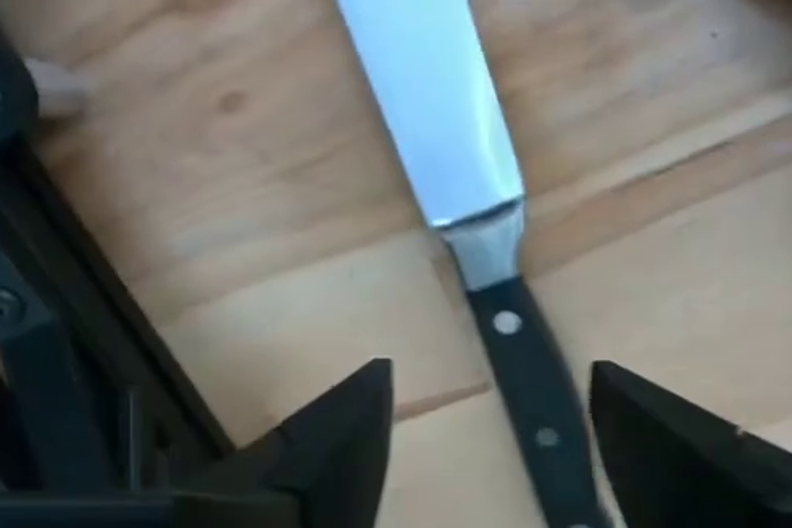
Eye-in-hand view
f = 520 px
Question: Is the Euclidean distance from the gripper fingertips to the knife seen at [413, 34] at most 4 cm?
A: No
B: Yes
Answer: A: No

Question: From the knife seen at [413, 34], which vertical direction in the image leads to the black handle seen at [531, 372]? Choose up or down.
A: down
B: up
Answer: A: down

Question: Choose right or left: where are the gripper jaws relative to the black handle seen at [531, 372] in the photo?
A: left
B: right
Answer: A: left

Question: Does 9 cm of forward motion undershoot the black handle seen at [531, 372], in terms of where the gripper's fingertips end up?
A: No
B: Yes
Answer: A: No

